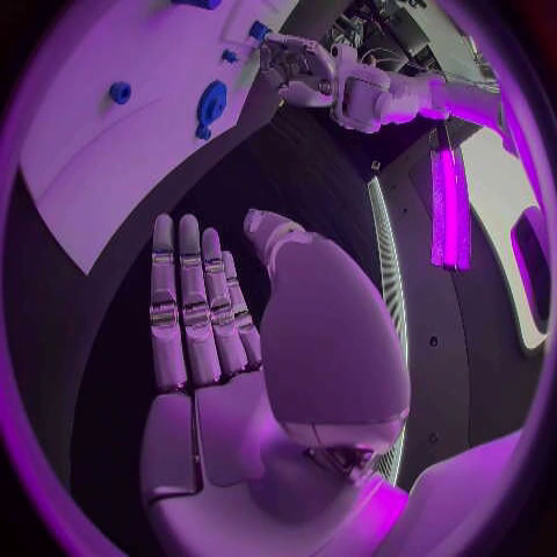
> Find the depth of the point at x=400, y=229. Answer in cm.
Around 159.6 centimetres.
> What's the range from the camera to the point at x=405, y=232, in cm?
Around 151.6 centimetres.
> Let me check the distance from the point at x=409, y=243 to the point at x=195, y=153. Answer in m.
Around 2.116 metres.
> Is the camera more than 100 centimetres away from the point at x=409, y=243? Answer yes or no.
Yes.
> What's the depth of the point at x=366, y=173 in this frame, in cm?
Around 240.7 centimetres.
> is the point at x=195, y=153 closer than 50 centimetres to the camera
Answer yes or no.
Yes.
